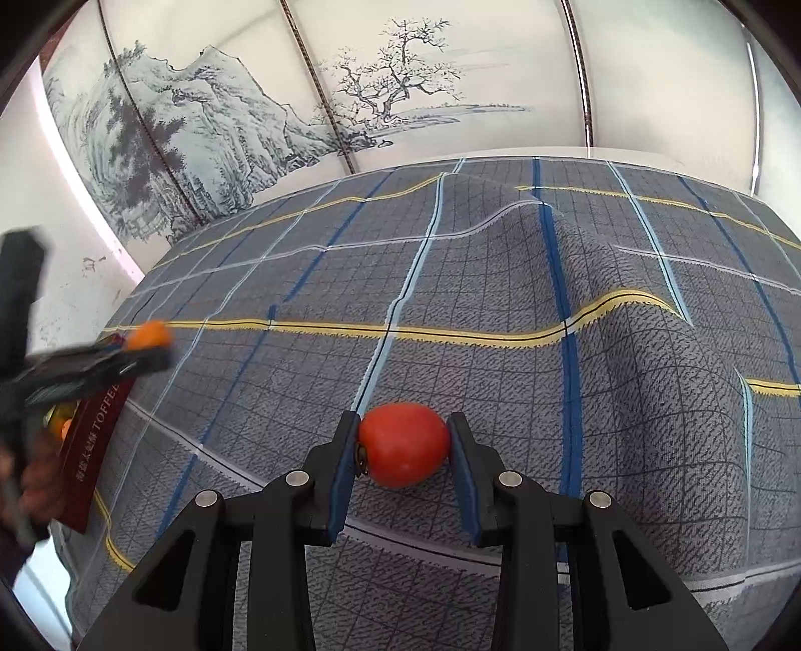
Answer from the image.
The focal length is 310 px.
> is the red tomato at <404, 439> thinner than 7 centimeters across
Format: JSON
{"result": true}
